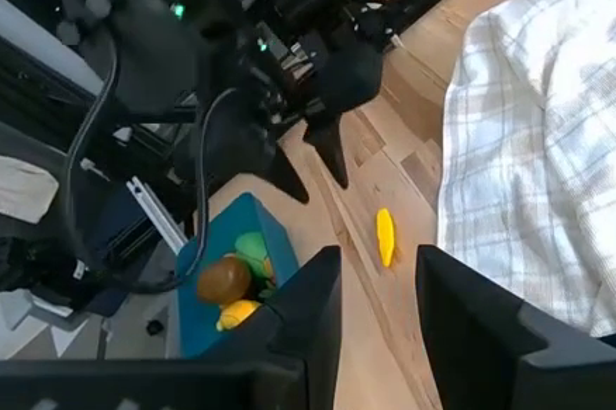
Tapping the white plaid cloth at (611, 194) on its right edge sends it which way, away from the centre or toward the centre of the image? toward the centre
Would a leftward sideways sweep of the gripper, in the camera's view, be the direction that could clip the brown ball at (224, 281)? yes
From the viewpoint of someone looking back toward the camera, is the white plaid cloth at (611, 194) on their left or right? left
